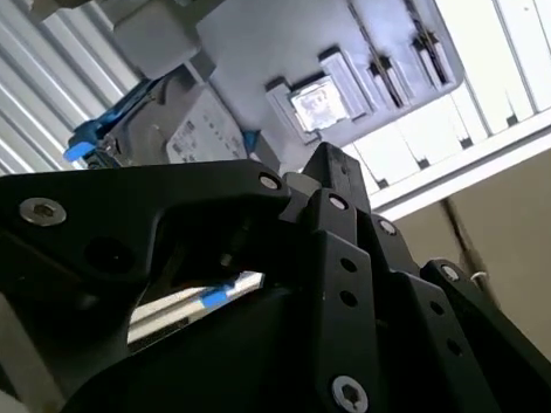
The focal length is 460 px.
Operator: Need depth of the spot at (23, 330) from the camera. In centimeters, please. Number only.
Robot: 6.8
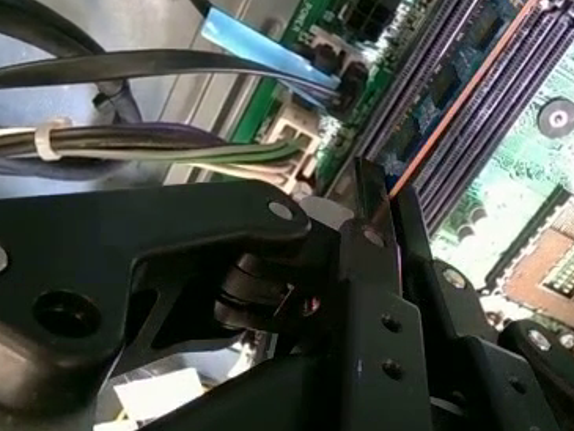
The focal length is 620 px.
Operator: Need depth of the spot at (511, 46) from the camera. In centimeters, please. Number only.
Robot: 15.9
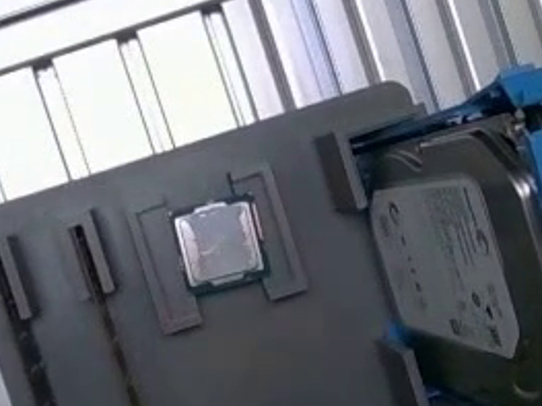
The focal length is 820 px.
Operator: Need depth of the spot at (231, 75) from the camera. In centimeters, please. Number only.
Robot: 36.4
